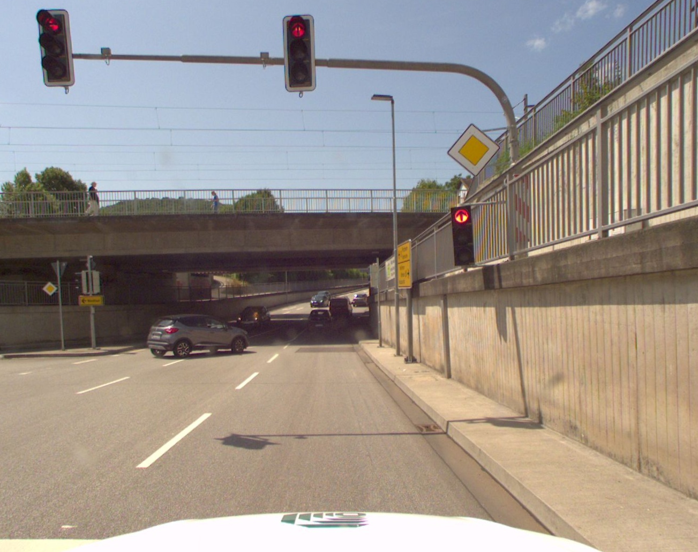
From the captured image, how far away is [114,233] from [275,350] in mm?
12168

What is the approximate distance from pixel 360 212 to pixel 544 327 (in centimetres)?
2514

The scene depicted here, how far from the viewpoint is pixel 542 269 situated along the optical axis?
5.96 meters

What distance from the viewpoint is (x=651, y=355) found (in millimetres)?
4281

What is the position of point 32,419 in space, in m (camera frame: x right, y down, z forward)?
(-4.93, 2.18, 7.61)

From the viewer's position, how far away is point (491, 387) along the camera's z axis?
8437 millimetres

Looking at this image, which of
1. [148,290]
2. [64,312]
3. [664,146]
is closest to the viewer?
[664,146]

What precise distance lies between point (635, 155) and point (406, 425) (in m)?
4.31

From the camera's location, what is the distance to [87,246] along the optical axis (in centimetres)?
2697

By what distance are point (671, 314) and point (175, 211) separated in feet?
91.2

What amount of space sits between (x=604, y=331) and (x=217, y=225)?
24.2 meters

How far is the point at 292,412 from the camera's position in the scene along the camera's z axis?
820 centimetres

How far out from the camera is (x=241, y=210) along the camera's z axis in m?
29.6

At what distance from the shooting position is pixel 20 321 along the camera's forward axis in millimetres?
25842

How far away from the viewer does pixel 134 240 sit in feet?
90.3

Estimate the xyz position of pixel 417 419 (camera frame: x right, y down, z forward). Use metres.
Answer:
(0.98, 2.10, 7.65)

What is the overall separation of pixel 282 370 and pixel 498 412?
26.9 ft

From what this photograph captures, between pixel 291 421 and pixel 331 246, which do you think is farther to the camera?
pixel 331 246

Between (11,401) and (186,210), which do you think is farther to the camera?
(186,210)

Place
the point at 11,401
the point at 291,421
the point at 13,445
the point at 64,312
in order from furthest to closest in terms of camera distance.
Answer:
the point at 64,312 → the point at 11,401 → the point at 291,421 → the point at 13,445

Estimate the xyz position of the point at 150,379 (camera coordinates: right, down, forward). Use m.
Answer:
(-5.06, 2.57, 12.66)

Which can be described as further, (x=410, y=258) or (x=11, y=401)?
(x=410, y=258)

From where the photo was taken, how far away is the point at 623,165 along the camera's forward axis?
4.78 meters
